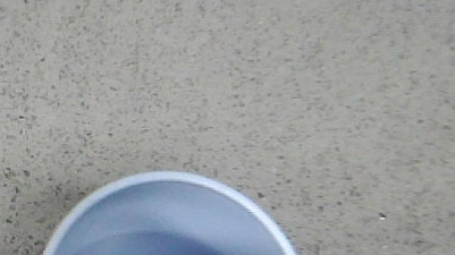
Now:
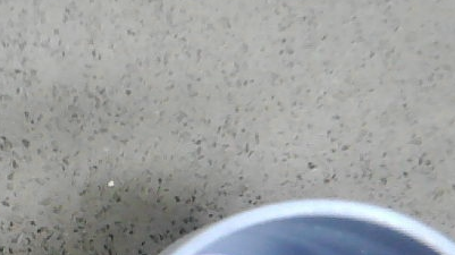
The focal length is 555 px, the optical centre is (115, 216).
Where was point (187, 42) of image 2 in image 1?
[160, 95]
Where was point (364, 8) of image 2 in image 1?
[304, 70]
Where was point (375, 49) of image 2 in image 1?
[313, 103]
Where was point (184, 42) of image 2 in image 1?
[157, 95]
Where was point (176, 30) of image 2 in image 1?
[150, 85]
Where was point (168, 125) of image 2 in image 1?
[143, 160]
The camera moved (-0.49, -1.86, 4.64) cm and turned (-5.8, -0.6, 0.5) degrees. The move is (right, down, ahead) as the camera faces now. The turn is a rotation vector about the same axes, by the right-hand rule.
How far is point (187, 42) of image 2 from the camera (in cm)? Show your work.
Same point in image 1: (160, 95)
Lens distortion: small
Without the rotation = (160, 95) rotated by (5.8, 0.6, -0.5) degrees = (166, 34)
Disparity in x = 166 - 187 = -21 px
Pixels from centre = 166 - 115 = 51 px
Depth = (focal length * move right - pixels from centre * move ahead) / disparity = (555 * (-0.49) - 51 * 4.64) / (-21) = (-271.95 - 236.64) / (-21) = -508.59 / (-21) = 24.2 cm
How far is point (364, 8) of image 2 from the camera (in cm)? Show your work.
Same point in image 1: (304, 70)
Lens distortion: small
Without the rotation = (304, 70) rotated by (5.8, 0.6, -0.5) degrees = (315, 6)
Disparity in x = 315 - 364 = -49 px
Pixels from centre = 315 - 115 = 200 px
Depth = (focal length * move right - pixels from centre * move ahead) / disparity = (555 * (-0.49) - 200 * 4.64) / (-49) = (-271.95 - 928) / (-49) = -1199.95 / (-49) = 24.5 cm
